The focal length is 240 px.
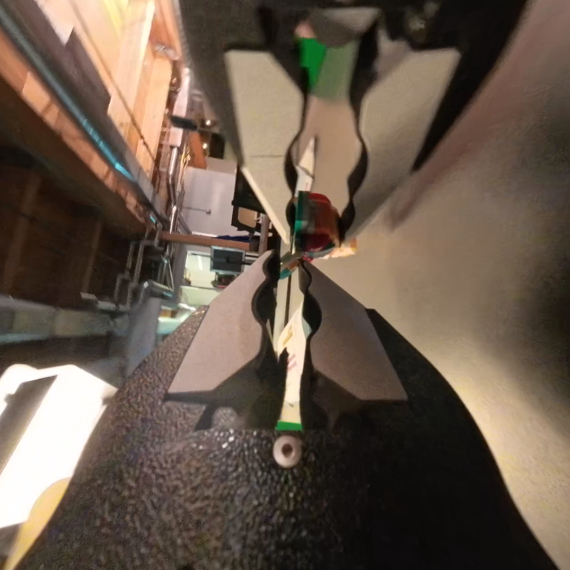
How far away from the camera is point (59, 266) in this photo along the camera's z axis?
324.8 cm

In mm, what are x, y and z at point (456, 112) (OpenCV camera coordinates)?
(60, -60, 83)

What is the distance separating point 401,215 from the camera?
0.155 meters

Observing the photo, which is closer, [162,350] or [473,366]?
[162,350]

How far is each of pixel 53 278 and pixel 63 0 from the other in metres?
3.239

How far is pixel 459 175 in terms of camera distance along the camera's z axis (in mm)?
115

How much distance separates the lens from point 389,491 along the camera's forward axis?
4.4 cm

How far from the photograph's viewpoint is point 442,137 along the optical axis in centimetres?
9.0

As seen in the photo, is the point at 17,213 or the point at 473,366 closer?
the point at 473,366

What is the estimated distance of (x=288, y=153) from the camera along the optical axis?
105mm

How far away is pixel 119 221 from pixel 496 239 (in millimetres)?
5033

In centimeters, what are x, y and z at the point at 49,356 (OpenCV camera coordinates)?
(-288.4, 87.2, 293.1)

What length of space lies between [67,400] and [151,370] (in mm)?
579

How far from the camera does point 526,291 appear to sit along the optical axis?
83 millimetres

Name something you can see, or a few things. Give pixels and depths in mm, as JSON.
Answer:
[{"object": "grey table", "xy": [432, 277], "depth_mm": 126}, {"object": "small multicoloured brick model", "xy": [314, 225], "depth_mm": 128}]

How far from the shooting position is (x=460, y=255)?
110 mm

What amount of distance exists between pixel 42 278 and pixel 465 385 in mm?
4248

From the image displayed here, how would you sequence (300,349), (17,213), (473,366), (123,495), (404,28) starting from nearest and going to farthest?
(123,495) → (404,28) → (473,366) → (300,349) → (17,213)
